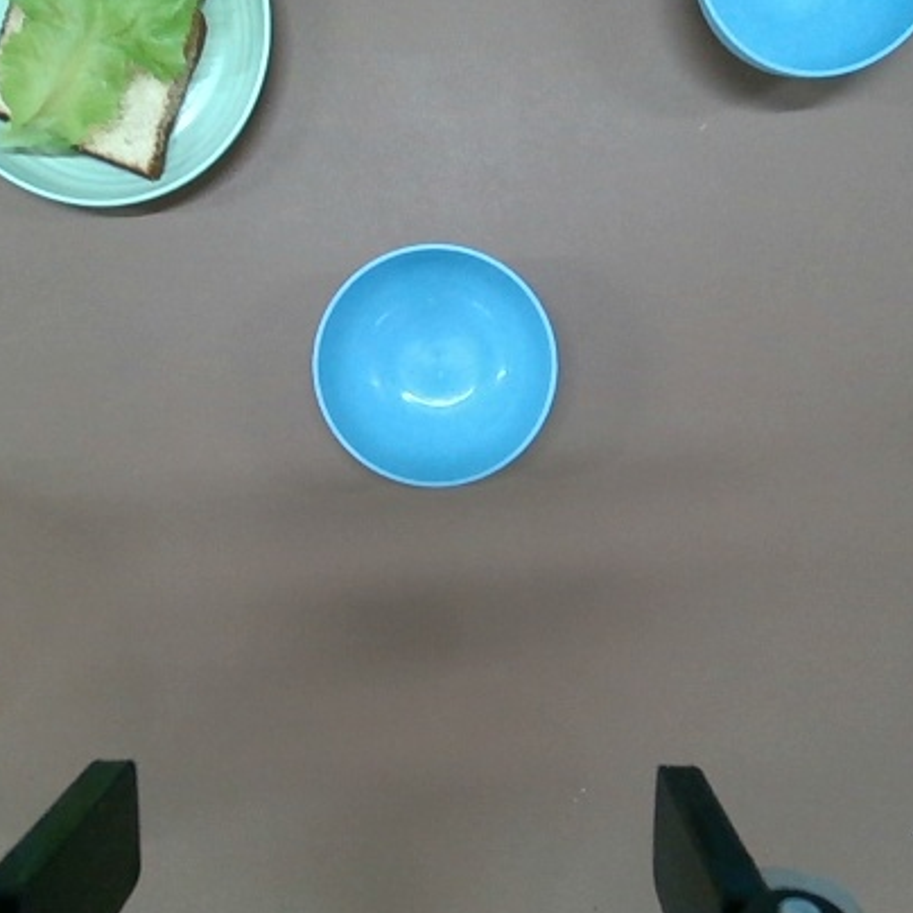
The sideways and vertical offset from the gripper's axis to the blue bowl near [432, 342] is 4 mm to the left and 96 mm up.
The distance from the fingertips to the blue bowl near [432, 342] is 375 mm.
